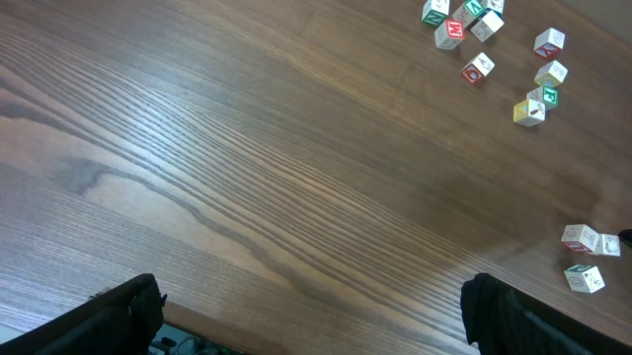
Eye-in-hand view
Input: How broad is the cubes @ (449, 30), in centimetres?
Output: 4.3
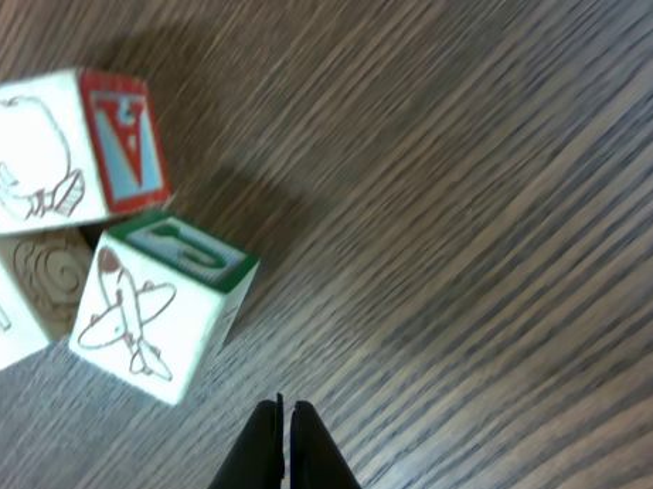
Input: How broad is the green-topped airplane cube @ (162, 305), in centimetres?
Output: 3.0
